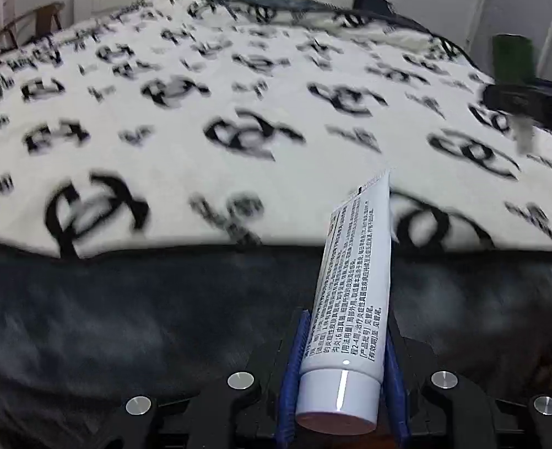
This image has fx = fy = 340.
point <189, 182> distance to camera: 28.5 cm.
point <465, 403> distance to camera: 6.0 cm.
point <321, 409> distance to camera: 7.8 cm.
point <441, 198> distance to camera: 28.7 cm.
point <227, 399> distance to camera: 7.2 cm.
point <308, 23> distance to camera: 87.9 cm.
